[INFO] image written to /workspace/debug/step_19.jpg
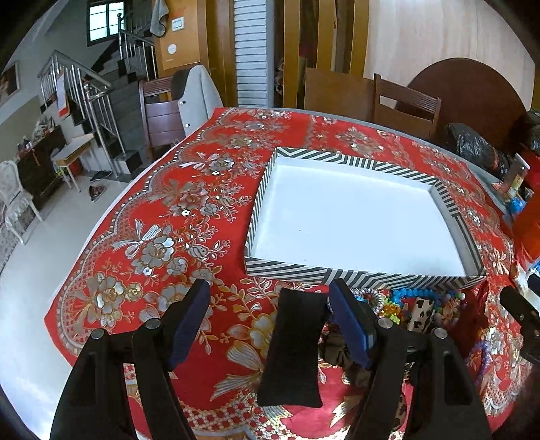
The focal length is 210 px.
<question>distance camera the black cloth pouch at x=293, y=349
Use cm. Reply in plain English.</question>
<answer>From where the picture was taken, the black cloth pouch at x=293, y=349 is about 14.3 cm away.</answer>
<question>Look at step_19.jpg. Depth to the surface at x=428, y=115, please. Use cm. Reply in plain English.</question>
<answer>The surface at x=428, y=115 is at a depth of 72.7 cm.</answer>
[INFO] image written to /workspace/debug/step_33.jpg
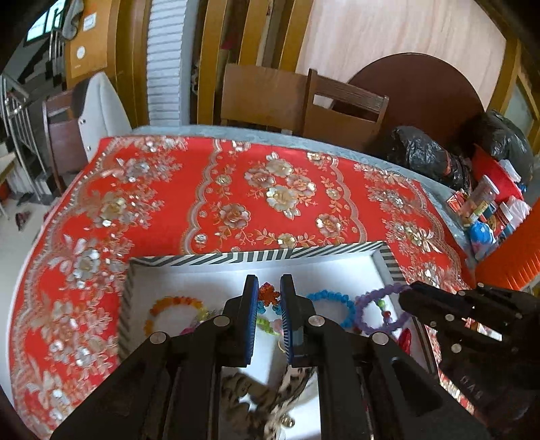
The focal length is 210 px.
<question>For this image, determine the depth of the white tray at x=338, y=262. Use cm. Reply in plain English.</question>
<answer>Looking through the camera, the white tray at x=338, y=262 is about 26.5 cm away.</answer>
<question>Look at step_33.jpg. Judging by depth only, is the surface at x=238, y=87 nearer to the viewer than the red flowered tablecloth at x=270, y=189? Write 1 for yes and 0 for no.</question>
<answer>0</answer>
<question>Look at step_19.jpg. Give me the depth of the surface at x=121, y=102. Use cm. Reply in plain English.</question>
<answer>The photo places the surface at x=121, y=102 at a depth of 150.0 cm.</answer>
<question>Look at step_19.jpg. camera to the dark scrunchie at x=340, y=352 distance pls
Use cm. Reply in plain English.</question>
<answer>The photo places the dark scrunchie at x=340, y=352 at a depth of 14.7 cm.</answer>
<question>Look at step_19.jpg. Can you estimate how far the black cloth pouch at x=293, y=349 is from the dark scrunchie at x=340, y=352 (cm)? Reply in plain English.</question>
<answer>The distance of the dark scrunchie at x=340, y=352 from the black cloth pouch at x=293, y=349 is about 4.4 cm.</answer>
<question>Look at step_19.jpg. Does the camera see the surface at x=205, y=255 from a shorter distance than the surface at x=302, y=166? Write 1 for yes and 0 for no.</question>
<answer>1</answer>
